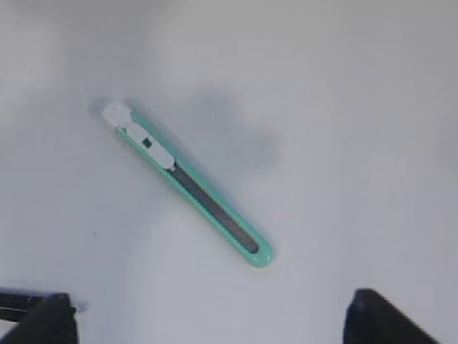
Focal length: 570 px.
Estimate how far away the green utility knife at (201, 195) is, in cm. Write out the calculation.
Real size ≈ 12.9 cm
Edges: (108, 103), (269, 263)
Size in pixels = √((269 − 108)² + (263 − 103)²) = 227 px
Distance from the camera = focal length × real size / size in pixels = 570 × 12.9 / 227 = 32.4 cm
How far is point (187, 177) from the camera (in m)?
0.324
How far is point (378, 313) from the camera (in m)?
0.104
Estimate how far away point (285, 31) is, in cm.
34.4
